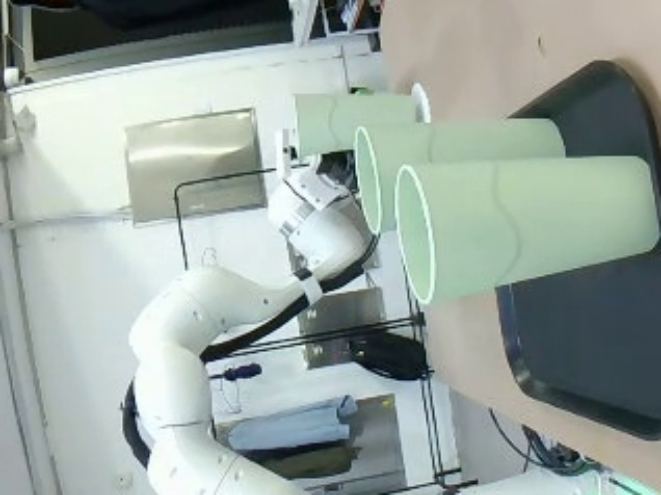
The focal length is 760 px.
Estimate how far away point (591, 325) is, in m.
0.592
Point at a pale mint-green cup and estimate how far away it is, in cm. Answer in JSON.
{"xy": [483, 227], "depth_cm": 42.2}
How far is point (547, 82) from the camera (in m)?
0.588
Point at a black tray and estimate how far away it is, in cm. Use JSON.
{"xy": [595, 333], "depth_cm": 58.3}
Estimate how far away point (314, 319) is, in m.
4.272
